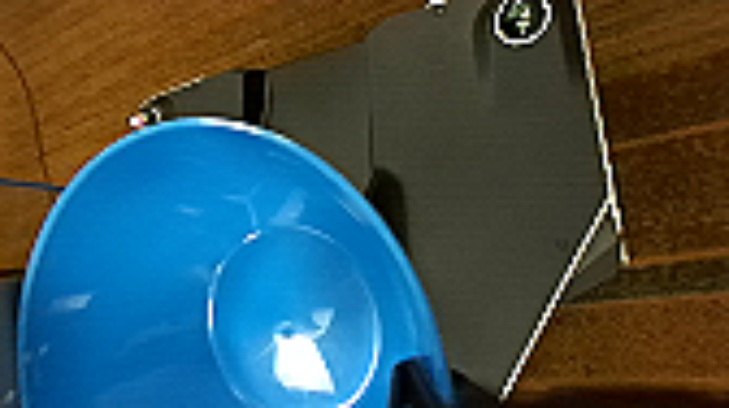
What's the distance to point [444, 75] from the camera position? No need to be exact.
44 centimetres
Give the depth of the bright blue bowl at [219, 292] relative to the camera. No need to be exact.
18 centimetres
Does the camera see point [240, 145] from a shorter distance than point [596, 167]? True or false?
true
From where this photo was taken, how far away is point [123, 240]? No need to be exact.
16 centimetres
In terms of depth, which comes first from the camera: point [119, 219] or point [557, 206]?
point [119, 219]
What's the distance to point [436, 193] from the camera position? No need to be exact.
42 centimetres
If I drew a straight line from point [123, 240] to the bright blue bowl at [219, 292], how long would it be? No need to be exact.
5 centimetres
